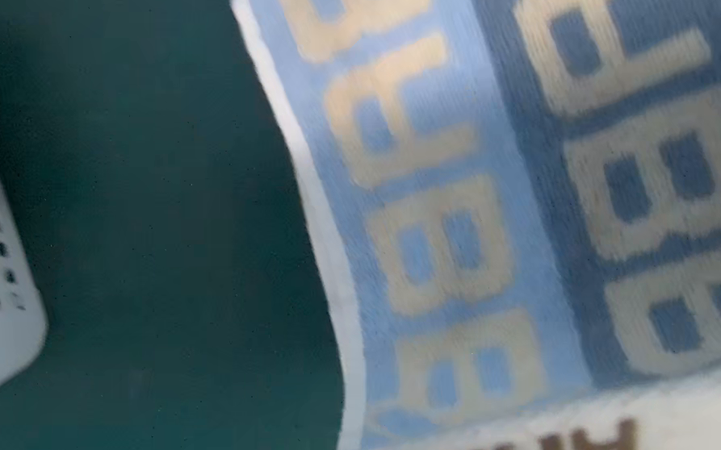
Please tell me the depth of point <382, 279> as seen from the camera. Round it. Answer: Approximately 0.18 m.
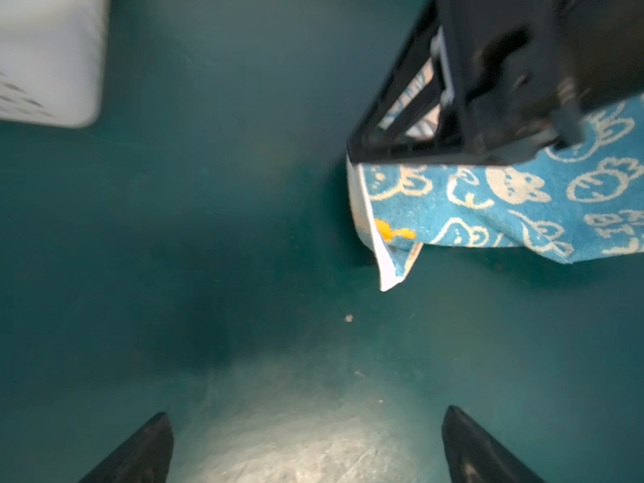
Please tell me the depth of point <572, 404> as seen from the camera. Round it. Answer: Approximately 0.26 m.
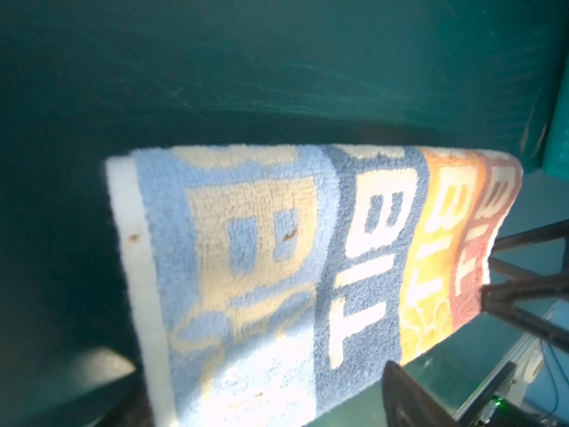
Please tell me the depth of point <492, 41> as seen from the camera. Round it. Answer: Approximately 0.16 m.
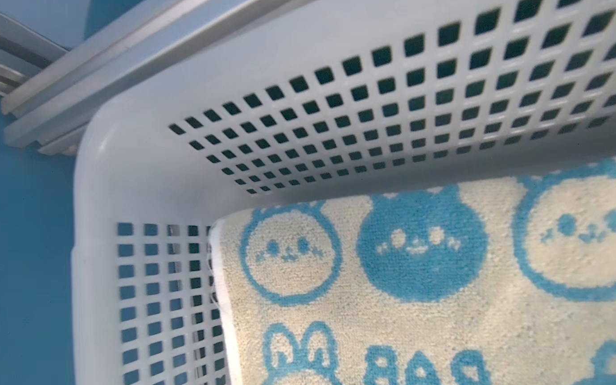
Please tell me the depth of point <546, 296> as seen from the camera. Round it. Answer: Approximately 0.14 m.
